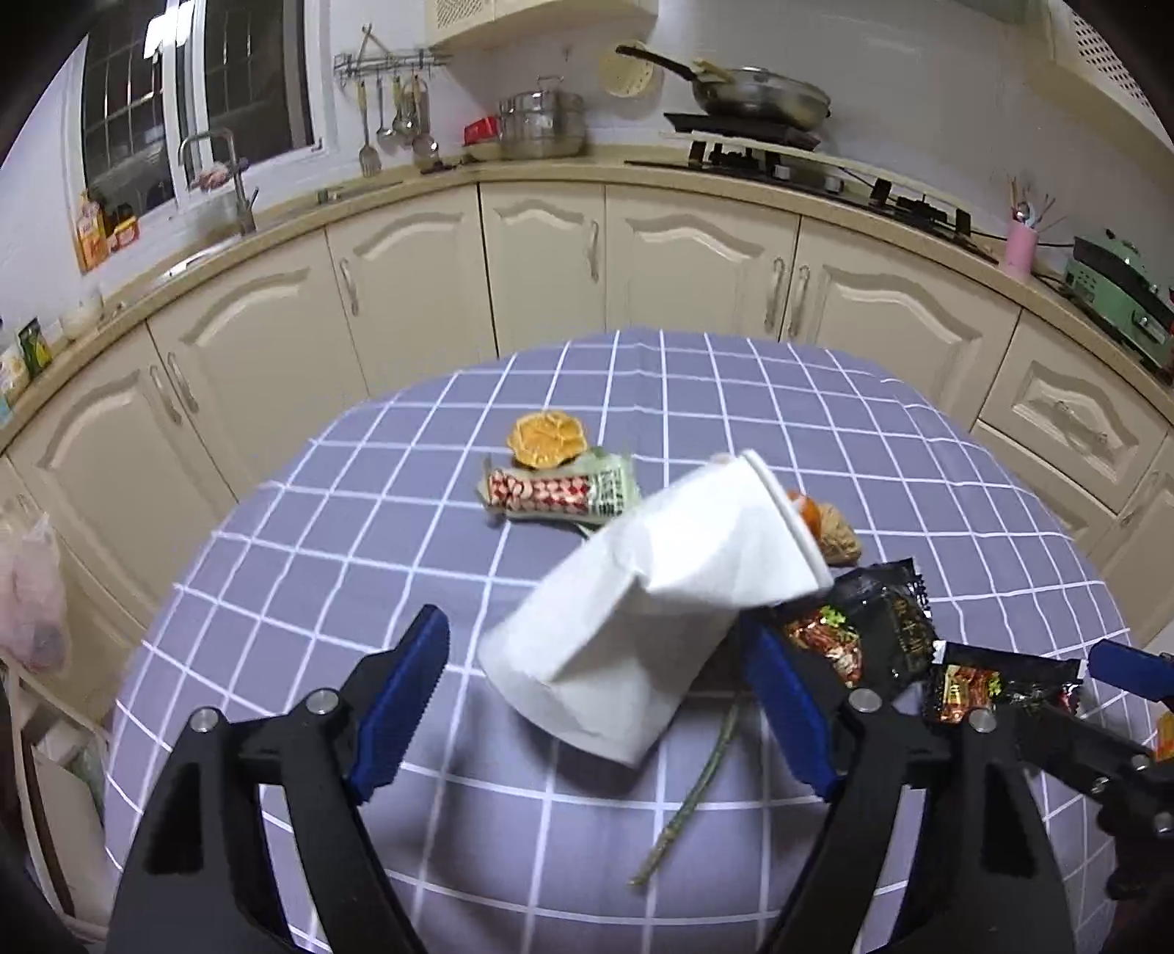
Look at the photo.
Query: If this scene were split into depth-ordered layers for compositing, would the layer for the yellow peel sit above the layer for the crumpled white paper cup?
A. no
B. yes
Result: A
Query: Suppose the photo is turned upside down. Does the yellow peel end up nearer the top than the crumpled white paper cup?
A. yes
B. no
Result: B
